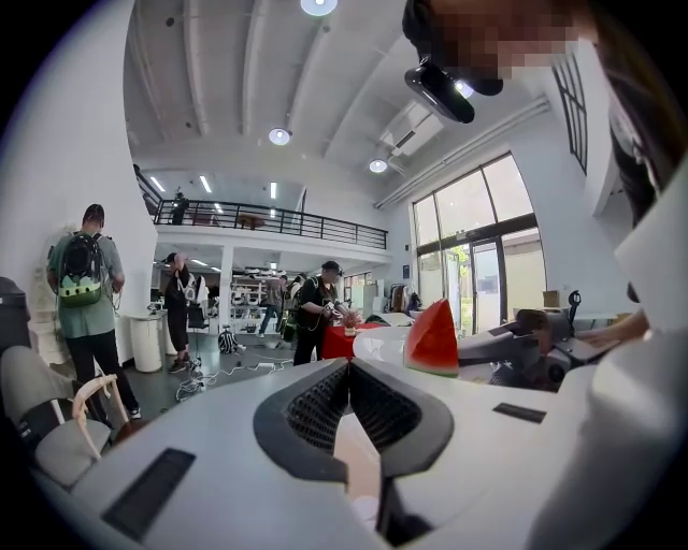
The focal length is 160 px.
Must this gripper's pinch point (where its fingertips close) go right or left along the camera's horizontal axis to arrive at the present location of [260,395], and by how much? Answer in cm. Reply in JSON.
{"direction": "left", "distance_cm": 4.8}

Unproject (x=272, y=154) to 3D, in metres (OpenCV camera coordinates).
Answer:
(-2.338, -3.993, 4.218)

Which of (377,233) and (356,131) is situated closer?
(356,131)

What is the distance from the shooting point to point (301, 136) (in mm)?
3972

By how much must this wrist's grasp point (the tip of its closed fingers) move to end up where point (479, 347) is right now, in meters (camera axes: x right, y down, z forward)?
(0.127, 0.016, 0.020)

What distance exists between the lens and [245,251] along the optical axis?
165.44 inches

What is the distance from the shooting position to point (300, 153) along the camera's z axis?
4578 mm

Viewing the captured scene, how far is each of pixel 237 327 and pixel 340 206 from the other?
497.4cm

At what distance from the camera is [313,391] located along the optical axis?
0.237ft

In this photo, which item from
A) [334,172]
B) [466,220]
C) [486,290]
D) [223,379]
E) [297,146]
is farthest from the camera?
[334,172]

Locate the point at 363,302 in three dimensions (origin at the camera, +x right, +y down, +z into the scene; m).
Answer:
(0.679, 0.893, 5.968)

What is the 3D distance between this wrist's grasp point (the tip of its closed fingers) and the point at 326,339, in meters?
1.709

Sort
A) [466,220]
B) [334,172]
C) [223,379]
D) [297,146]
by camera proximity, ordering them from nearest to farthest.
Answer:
1. [223,379]
2. [466,220]
3. [297,146]
4. [334,172]

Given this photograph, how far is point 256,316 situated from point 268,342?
1293 mm

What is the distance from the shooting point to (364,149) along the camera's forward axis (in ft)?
14.526

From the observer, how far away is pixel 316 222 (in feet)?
16.236

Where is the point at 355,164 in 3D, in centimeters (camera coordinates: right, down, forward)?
(34.2, -400.0, 504.2)

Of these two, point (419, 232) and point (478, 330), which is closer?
point (478, 330)

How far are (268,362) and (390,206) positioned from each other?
6.187 metres

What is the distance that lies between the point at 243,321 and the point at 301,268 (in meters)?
2.669

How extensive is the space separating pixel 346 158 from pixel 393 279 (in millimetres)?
4485

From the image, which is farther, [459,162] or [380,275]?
[380,275]

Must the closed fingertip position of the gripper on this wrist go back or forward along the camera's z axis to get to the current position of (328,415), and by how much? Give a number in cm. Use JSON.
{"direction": "back", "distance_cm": 3.0}

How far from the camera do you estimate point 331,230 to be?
5.091 meters

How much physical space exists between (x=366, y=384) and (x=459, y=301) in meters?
4.956

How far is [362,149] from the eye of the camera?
4.446 m

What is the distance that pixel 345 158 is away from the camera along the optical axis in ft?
15.702
